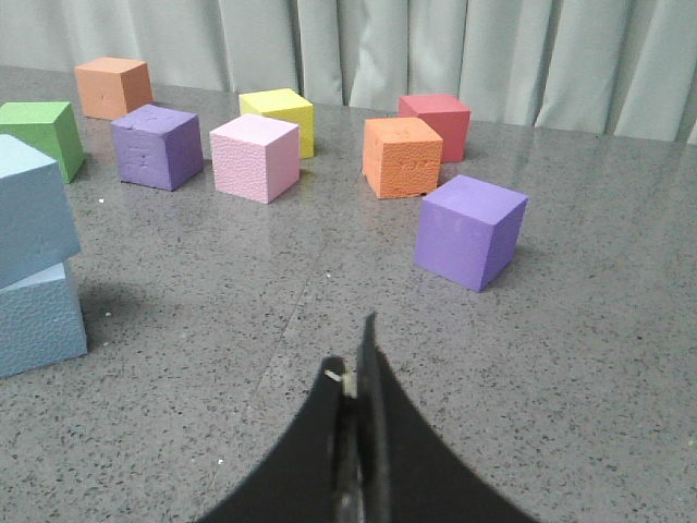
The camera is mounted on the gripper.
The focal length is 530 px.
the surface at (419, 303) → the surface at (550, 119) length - 44.0 centimetres.
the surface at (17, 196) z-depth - 28.2 centimetres.
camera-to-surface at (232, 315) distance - 37.4 centimetres.
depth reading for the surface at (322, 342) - 35.5 centimetres.
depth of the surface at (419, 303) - 39.4 centimetres.
